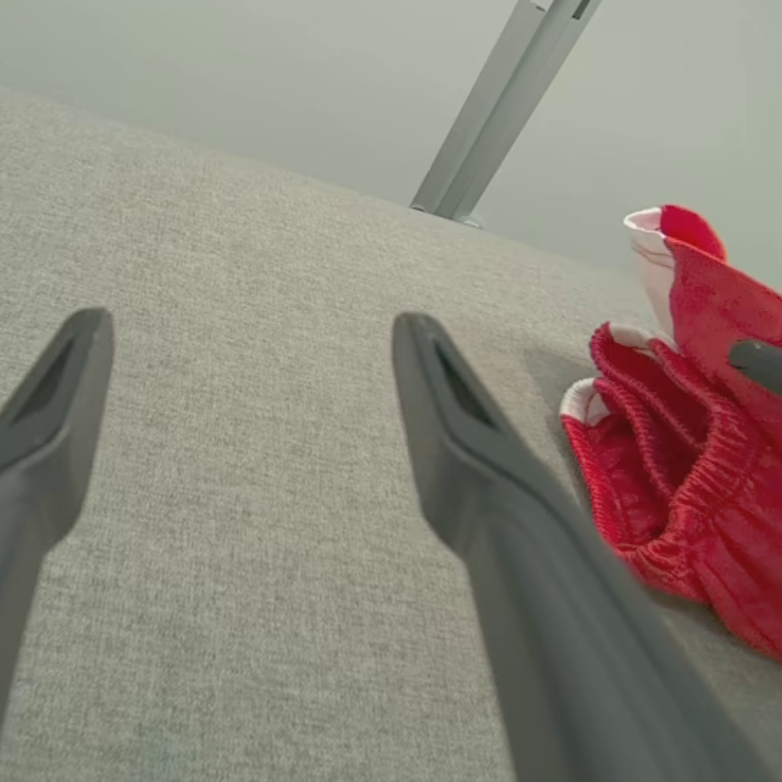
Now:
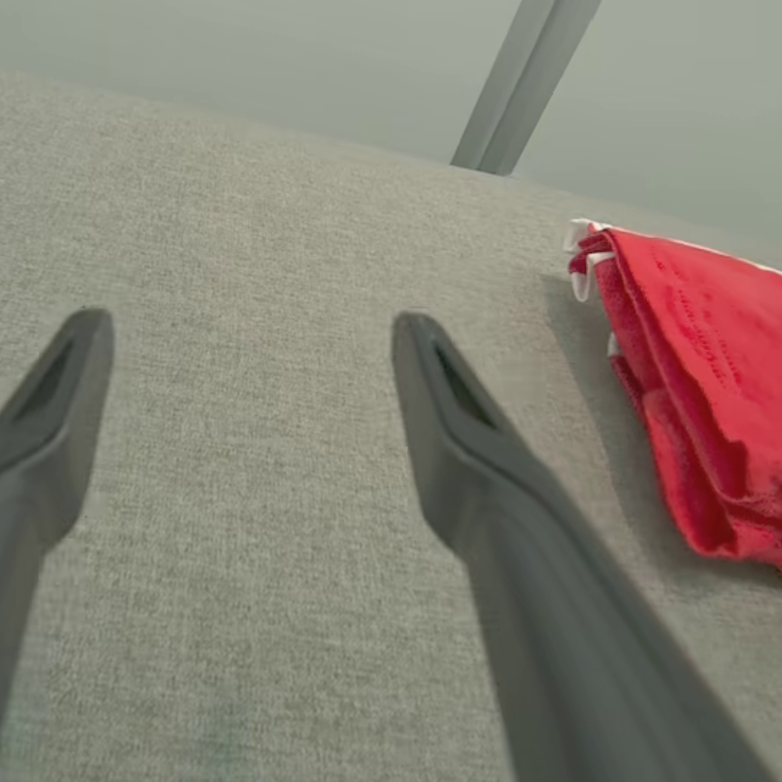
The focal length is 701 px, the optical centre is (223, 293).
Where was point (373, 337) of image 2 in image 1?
[339, 384]
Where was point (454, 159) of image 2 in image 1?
[414, 204]
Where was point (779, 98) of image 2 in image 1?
[723, 163]
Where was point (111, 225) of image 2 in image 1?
[92, 259]
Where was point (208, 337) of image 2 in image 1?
[182, 381]
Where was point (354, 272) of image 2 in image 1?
[324, 320]
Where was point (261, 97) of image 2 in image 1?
[235, 122]
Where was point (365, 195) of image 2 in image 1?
[335, 240]
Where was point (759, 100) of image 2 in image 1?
[704, 163]
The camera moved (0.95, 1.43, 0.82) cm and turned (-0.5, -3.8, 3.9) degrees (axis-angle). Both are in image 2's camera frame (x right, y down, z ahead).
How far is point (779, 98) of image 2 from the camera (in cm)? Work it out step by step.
Match in image 1: (723, 163)
Lens distortion: too large to triangulate
Depth: about 68.8 cm
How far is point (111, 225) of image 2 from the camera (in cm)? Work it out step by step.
Match in image 1: (92, 259)
Lens distortion: small
Without the rotation = (92, 259) rotated by (0.5, 3.8, -3.9) degrees = (137, 261)
Shift in y = 261 - 225 = 36 px
Pixels from centre = 261 - 293 = -32 px
Depth = (focal length * move down - pixels from centre * move ahead) / shift = (701 * 1.43 - (-32) * 0.82) / 36 = (1002.43 - (-26.24)) / 36 = 1028.67 / 36 = 28.6 cm
